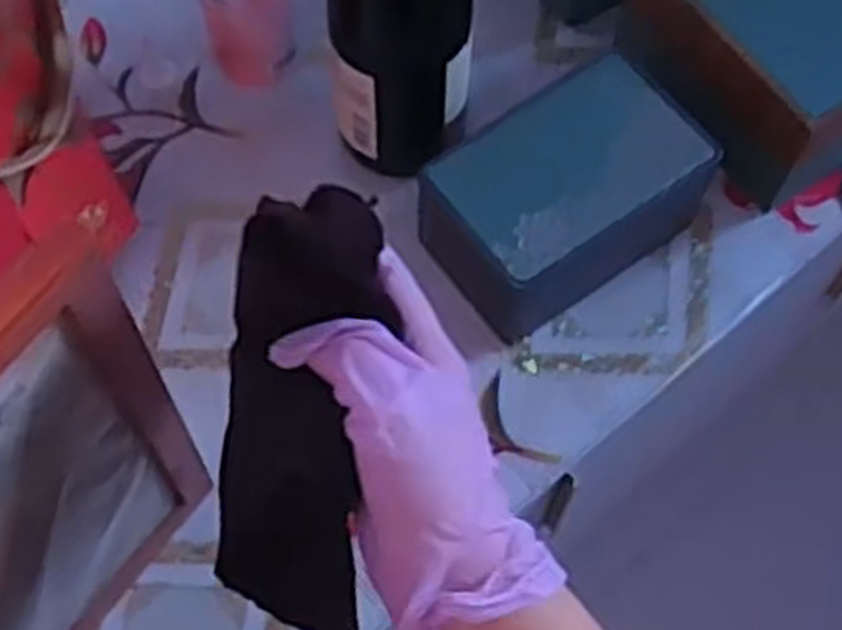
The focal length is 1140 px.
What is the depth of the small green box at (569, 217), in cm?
66.8
